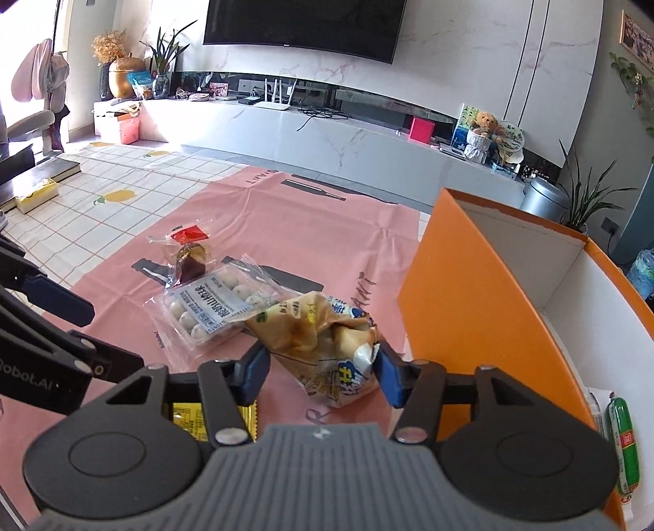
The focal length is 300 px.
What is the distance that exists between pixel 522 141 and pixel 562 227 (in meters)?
1.581

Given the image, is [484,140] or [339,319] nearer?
[339,319]

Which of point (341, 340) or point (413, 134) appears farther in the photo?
point (413, 134)

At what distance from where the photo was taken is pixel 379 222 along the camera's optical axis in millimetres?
396

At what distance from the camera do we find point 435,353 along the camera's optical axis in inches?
7.81

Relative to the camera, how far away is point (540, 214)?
46.62 inches

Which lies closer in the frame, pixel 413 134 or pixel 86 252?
pixel 86 252

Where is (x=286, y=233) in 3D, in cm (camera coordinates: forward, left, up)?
(33.7, 4.0, 4.6)

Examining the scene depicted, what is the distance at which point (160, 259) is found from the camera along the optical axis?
269 mm

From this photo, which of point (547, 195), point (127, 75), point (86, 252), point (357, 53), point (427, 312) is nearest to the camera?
point (427, 312)

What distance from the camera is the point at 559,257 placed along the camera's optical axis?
0.260 m

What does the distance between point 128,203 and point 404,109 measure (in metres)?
1.673

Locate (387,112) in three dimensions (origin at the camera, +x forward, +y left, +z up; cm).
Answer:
(161.2, -38.3, 96.7)

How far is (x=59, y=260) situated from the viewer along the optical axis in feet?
0.771

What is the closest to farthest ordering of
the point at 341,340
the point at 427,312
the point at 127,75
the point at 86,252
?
the point at 341,340 < the point at 427,312 < the point at 86,252 < the point at 127,75

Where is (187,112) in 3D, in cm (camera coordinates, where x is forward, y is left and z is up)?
(158.9, 84.7, 102.2)

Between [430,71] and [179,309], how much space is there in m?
1.755

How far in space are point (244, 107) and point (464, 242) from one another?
5.585 ft

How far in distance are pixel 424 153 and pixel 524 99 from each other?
0.751 metres

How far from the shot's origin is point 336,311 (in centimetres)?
15.4

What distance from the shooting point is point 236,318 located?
210mm

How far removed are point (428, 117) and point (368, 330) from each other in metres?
1.793

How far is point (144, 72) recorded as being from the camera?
1581 millimetres
